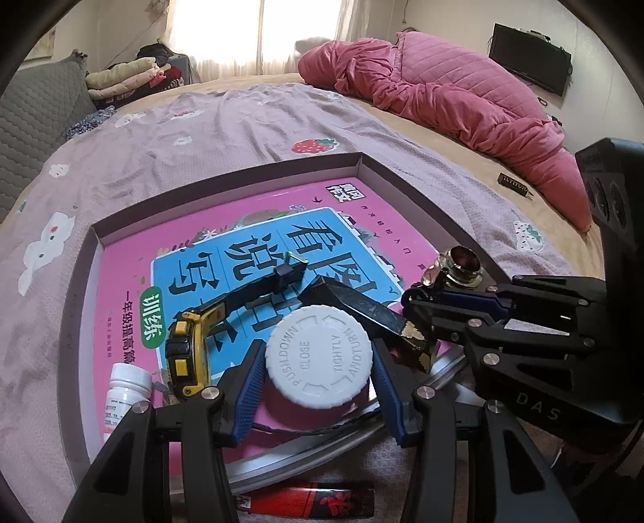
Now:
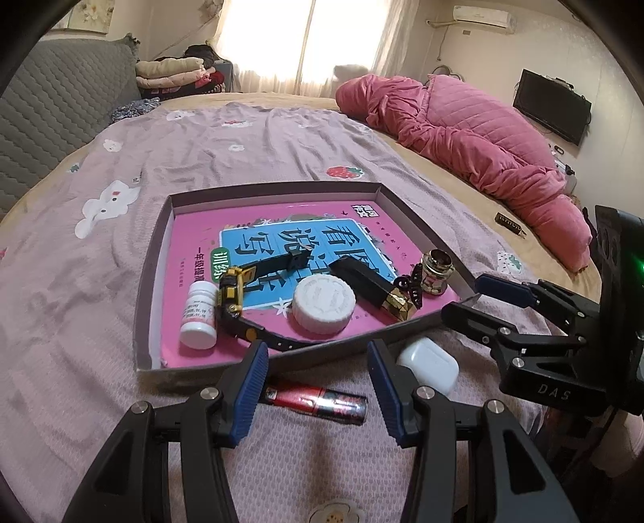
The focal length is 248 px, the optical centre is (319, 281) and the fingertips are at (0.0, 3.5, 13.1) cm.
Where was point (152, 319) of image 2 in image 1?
[83, 412]
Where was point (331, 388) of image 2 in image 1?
[325, 481]
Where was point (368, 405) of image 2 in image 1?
[375, 490]
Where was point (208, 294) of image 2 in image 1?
[131, 385]
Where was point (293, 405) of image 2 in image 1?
[276, 513]
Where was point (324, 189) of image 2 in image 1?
[289, 171]
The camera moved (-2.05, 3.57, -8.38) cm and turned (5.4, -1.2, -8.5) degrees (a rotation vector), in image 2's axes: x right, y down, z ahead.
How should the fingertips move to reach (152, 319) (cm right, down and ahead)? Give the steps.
In image 1: (83, 412)
Lens distortion: too large to triangulate
Depth by eye ≈ 15.9 cm
Right of the camera ≈ -13.0 cm
Down from the camera ≈ 3.0 cm
Offset = (right, down, depth) − fingertips = (-13.0, 3.0, 15.9) − (0.0, 3.5, 13.1) = (-13.0, -0.5, 2.8) cm
Would the fingertips close on that exact spot? no
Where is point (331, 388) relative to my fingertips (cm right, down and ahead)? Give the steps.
In image 1: (325, 481)
Lens distortion: too large to triangulate
Depth by eye ≈ 17.6 cm
Right of the camera ≈ 0.9 cm
Down from the camera ≈ 8.2 cm
Offset = (right, down, depth) − fingertips = (0.9, 8.2, 17.6) − (0.0, 3.5, 13.1) = (0.9, 4.7, 4.5) cm
Would the fingertips close on that exact spot? no
